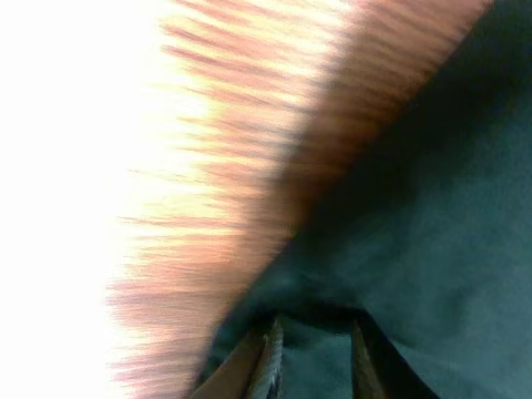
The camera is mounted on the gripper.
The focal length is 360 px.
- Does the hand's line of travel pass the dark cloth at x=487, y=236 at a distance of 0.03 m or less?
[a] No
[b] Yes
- [a] No
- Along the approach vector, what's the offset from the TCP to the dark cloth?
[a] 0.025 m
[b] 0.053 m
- [a] 0.025 m
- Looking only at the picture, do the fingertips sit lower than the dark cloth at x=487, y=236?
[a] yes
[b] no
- [a] yes
